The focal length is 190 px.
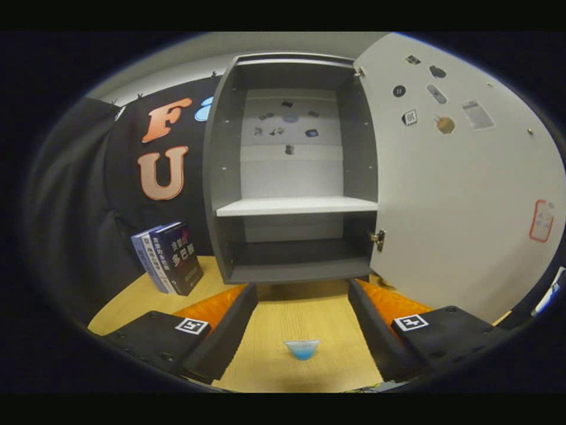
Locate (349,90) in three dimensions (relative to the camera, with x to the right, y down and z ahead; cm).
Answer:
(21.3, -48.5, 50.7)

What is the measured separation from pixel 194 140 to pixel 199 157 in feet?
0.37

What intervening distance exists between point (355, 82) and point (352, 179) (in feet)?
1.27

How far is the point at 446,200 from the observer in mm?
221

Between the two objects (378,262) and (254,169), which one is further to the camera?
(254,169)

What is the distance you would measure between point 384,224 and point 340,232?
1.239ft

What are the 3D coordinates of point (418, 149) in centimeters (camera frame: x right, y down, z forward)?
(23.7, -13.3, 26.5)

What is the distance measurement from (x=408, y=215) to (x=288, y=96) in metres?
0.69

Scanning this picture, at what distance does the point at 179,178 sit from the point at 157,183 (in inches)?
6.14

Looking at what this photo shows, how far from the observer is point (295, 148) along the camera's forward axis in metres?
0.70

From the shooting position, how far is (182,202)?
913 millimetres

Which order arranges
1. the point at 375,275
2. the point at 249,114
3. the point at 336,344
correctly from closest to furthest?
1. the point at 336,344
2. the point at 375,275
3. the point at 249,114

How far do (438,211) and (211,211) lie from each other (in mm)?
441

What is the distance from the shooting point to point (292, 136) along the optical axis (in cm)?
69.6

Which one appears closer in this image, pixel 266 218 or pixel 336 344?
pixel 336 344

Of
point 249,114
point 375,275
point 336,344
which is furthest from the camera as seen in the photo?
point 249,114

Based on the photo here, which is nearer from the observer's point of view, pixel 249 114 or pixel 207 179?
pixel 207 179

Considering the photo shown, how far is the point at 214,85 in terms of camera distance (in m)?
0.82

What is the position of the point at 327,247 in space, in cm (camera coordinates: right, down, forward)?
(16.3, 14.6, 69.1)

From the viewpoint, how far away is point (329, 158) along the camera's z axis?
2.337 feet

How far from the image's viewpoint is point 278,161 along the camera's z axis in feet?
2.33

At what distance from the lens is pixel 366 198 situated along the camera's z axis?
523mm

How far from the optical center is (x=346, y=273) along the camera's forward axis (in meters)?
0.48
